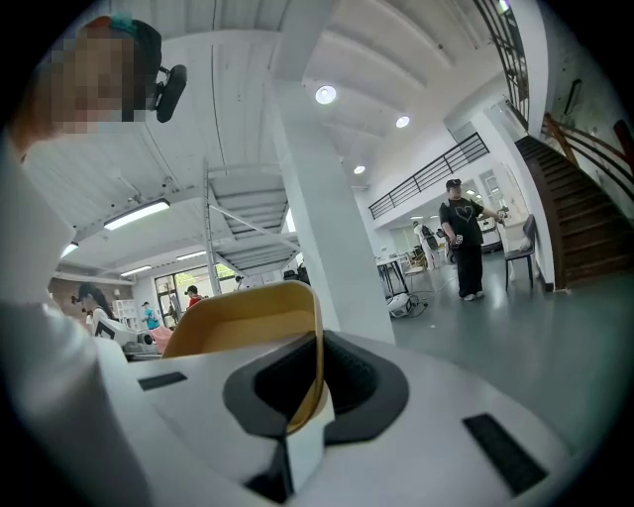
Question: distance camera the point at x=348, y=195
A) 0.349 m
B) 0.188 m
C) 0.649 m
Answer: C) 0.649 m

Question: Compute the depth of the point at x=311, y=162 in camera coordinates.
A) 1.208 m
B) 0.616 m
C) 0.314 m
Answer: B) 0.616 m

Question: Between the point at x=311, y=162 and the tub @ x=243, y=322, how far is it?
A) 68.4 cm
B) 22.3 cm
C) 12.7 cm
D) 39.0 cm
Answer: A) 68.4 cm

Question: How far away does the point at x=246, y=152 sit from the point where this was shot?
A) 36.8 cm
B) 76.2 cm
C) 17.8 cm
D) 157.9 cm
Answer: D) 157.9 cm

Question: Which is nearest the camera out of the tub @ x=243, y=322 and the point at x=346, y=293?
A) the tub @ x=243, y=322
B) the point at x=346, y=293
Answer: A) the tub @ x=243, y=322

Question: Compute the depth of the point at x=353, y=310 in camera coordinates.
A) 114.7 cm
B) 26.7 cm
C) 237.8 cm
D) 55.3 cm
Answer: D) 55.3 cm

